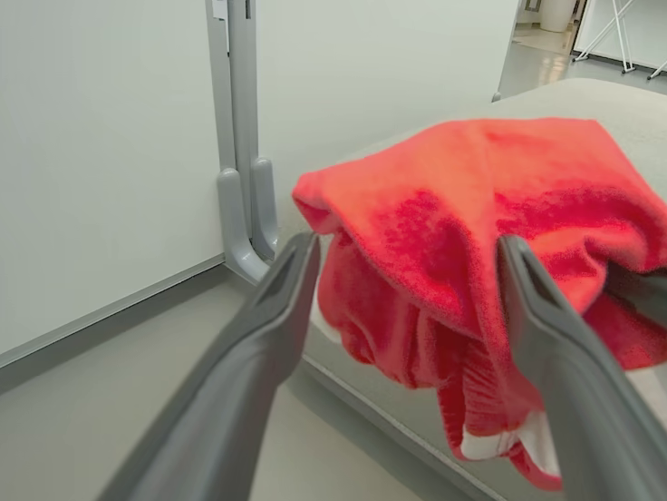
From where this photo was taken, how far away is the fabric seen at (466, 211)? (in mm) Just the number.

103

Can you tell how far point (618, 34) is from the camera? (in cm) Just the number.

333.0

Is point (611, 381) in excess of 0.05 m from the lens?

Yes

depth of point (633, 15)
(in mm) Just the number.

3203

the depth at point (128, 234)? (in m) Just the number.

0.675

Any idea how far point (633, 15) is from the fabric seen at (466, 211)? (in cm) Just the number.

439.7

